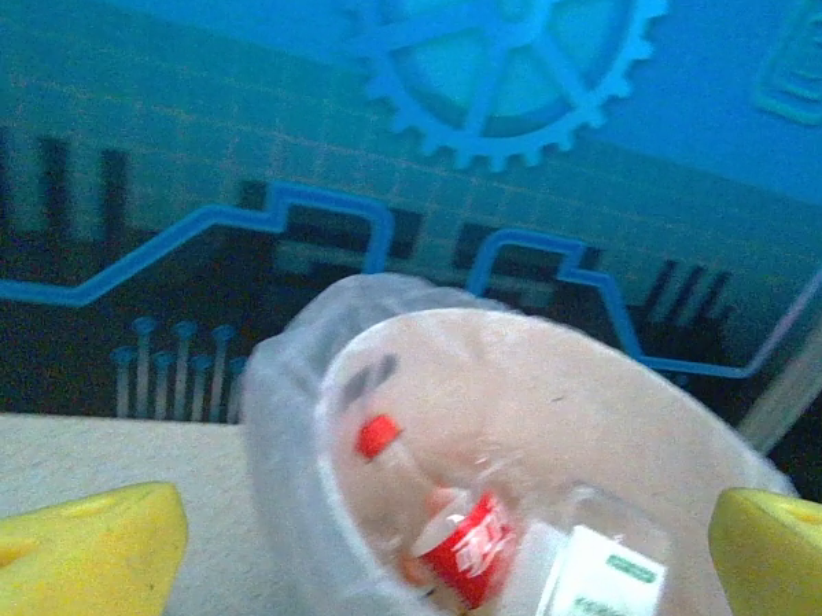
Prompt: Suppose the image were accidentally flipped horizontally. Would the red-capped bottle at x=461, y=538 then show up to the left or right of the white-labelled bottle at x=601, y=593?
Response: right

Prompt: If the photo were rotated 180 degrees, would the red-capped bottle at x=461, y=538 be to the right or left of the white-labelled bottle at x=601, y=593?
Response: right

